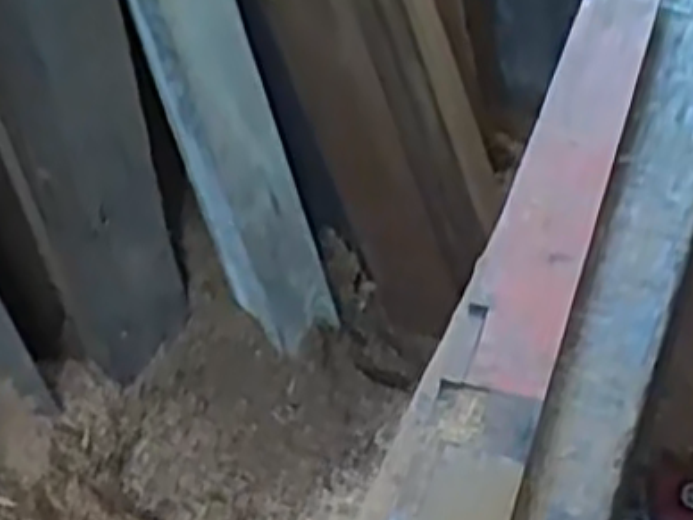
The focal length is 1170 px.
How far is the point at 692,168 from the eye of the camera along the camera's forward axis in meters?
1.19

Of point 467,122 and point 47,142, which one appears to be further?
point 467,122

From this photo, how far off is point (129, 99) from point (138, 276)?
0.712 feet

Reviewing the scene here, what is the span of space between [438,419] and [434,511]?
0.09 meters

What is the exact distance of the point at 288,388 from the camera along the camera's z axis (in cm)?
147.3

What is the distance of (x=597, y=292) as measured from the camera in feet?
3.40

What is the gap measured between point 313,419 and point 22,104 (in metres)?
0.52

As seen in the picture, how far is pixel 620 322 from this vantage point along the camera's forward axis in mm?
1016

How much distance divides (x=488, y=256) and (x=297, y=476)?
0.52m

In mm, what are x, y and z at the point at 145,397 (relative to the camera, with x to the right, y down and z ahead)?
(-244, 168, 1424)

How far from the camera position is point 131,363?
4.645 feet

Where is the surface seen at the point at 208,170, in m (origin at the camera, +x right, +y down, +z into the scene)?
(-0.161, -0.103, 1.378)

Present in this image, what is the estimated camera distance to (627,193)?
1.14 meters

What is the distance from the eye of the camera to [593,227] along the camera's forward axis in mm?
1082

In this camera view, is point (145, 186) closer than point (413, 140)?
Yes

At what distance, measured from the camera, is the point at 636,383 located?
3.166 ft

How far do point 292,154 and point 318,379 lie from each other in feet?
0.94

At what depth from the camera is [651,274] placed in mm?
1060

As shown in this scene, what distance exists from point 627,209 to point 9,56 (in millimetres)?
641

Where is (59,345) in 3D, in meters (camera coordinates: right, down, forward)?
(-0.346, 0.104, 1.419)
